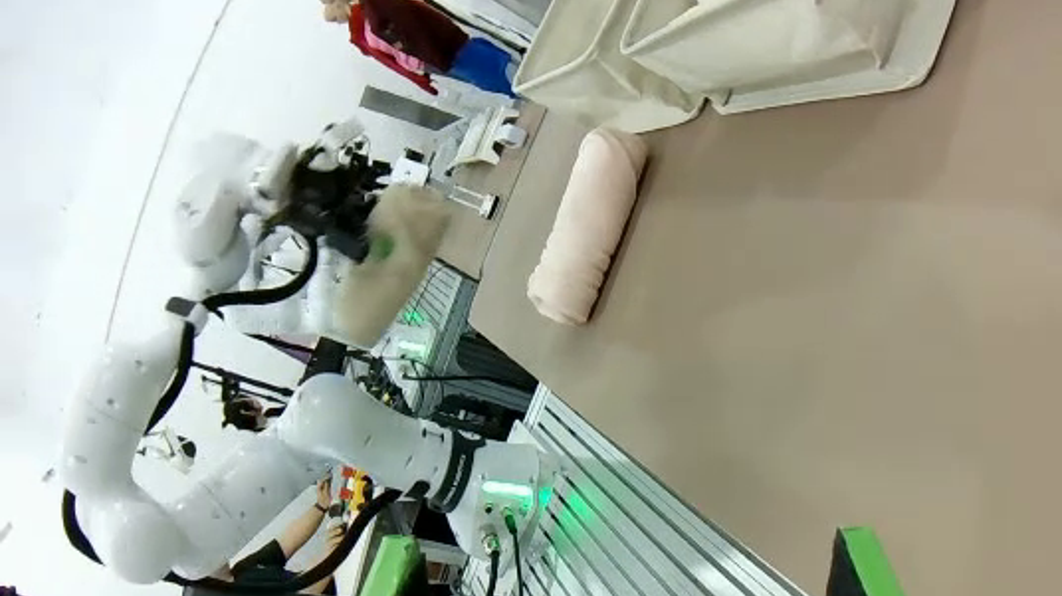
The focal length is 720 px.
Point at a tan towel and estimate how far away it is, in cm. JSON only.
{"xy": [565, 282], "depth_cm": 74.3}
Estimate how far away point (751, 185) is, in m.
0.584
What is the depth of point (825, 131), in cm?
51.8
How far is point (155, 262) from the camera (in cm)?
402.6
